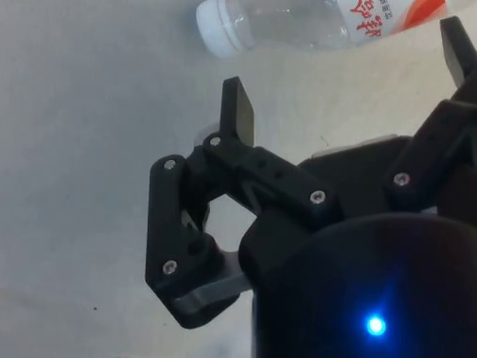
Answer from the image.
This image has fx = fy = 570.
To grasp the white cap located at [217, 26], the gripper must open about 0.7 inches.
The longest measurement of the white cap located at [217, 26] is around 1.2 inches.
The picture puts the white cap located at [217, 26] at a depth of 11.6 inches.
